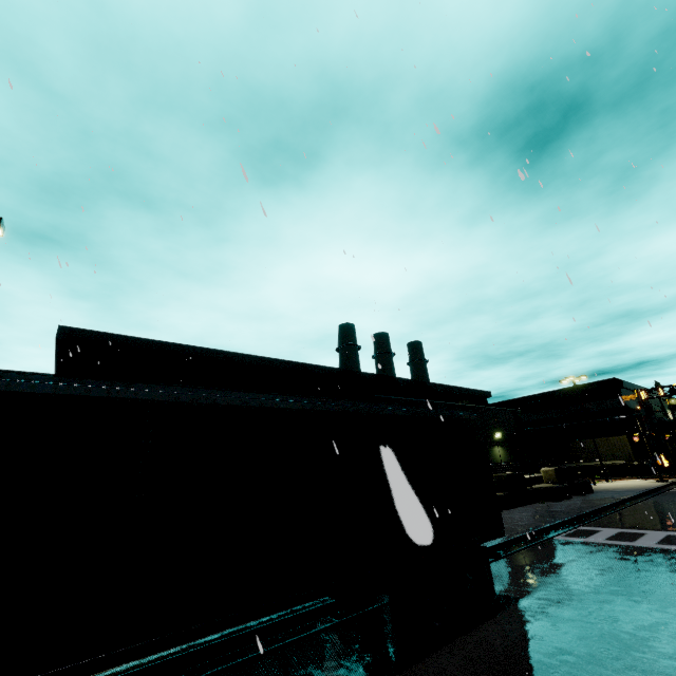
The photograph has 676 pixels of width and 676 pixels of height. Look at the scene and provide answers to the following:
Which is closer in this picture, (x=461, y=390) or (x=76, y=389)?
(x=76, y=389)

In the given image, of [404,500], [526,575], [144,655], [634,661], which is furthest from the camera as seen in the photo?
[526,575]

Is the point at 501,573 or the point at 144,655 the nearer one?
the point at 144,655

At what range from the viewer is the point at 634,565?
892 cm

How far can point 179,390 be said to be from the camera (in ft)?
15.0

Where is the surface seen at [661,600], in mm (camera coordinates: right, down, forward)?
(6461, 5239, 6746)

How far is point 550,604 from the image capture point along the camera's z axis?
22.8 feet

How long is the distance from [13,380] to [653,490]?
33409mm

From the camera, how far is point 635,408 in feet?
141

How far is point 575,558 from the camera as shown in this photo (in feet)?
32.7

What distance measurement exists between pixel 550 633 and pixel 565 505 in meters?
16.4

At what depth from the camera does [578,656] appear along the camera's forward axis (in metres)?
5.08

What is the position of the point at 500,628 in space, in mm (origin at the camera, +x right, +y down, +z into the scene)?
(2925, 5250, 6098)

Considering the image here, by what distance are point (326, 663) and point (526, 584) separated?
5.52m

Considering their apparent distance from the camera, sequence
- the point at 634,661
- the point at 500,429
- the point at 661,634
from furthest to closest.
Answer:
the point at 500,429
the point at 661,634
the point at 634,661

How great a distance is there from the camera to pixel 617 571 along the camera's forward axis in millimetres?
8547

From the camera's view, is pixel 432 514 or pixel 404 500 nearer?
pixel 404 500

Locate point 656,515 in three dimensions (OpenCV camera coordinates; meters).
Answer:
(14.44, 8.07, 15.33)

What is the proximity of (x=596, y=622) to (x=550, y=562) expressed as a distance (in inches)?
165

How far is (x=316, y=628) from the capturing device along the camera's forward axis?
6492mm

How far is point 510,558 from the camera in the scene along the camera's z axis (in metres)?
10.5

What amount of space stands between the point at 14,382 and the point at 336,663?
240 inches

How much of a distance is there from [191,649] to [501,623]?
217 inches
